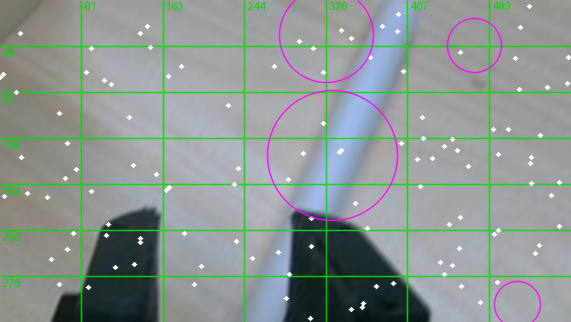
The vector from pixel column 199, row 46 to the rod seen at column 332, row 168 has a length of 6 centimetres.
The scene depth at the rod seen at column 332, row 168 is 17 centimetres.
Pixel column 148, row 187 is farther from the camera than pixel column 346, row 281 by 9 centimetres.
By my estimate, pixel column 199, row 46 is 20 centimetres from the camera.
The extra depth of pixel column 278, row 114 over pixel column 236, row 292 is 3 centimetres.
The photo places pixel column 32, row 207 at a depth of 16 centimetres.
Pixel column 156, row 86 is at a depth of 19 centimetres.
